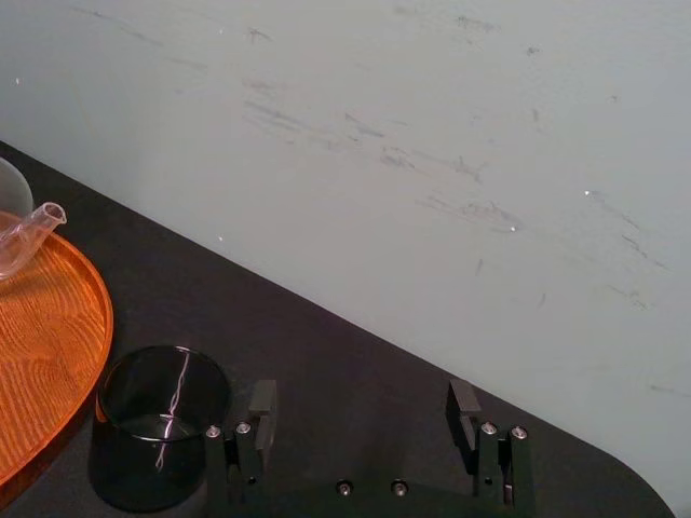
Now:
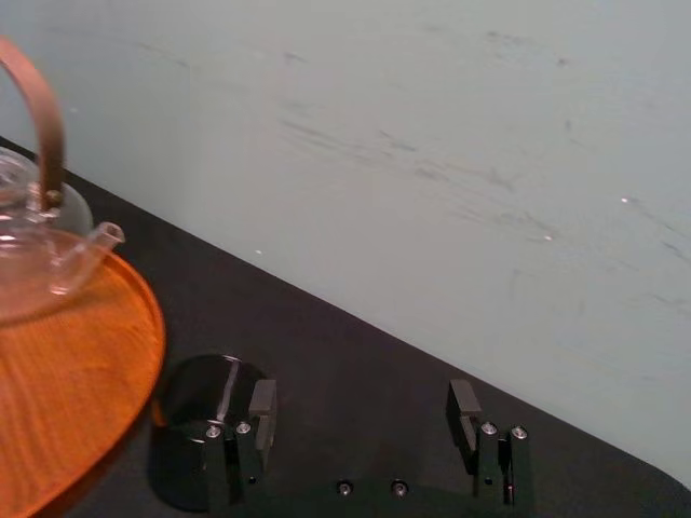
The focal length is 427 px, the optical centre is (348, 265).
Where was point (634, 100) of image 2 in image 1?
[599, 93]
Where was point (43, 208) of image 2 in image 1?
out of view
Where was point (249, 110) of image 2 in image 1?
[211, 89]
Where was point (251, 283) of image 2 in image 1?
[210, 270]
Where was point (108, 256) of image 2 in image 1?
[52, 238]
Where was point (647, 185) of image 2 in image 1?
[609, 178]
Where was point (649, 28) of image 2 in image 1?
[615, 21]
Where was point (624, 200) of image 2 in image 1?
[586, 192]
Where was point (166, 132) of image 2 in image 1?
[121, 109]
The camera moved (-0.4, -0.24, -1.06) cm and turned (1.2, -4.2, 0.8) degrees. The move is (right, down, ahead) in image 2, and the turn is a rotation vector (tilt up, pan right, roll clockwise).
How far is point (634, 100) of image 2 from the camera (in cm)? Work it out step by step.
In image 1: (599, 93)
Lens distortion: small
Corrected for the turn = (599, 93) rotated by (-1.2, 4.2, -0.8) degrees = (638, 92)
Shift in y = 92 - 100 = -8 px, too small to triangulate
Depth by eye ≈ 32.4 cm
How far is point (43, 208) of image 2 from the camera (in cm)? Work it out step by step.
In image 1: out of view, so can't triangulate
Depth by eye ≈ 28.1 cm
